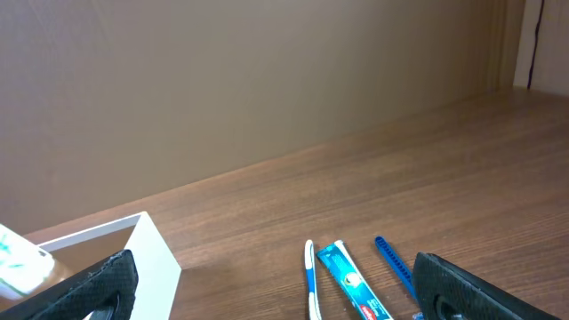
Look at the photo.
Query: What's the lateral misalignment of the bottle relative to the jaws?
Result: left by 25.1 centimeters
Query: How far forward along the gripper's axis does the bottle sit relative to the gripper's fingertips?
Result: 14.1 centimeters
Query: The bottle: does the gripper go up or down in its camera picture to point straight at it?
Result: down
